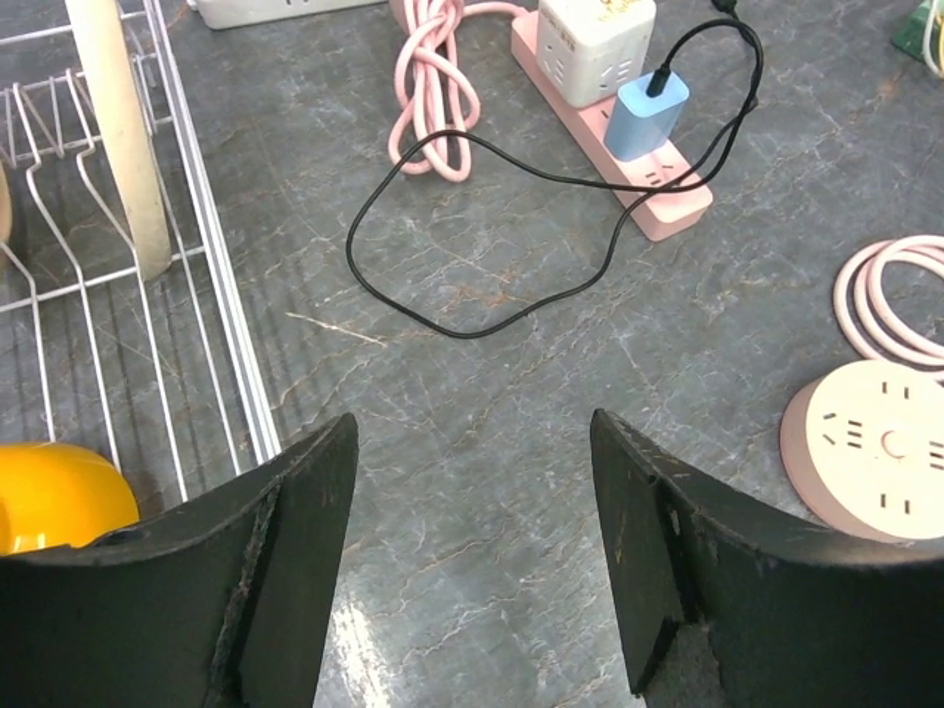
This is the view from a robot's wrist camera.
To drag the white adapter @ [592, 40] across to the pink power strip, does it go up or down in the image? Down.
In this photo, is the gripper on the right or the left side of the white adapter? Left.
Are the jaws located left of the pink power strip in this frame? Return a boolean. True
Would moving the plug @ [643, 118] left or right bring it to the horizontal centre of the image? Left.
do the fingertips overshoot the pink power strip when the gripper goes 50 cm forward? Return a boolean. True
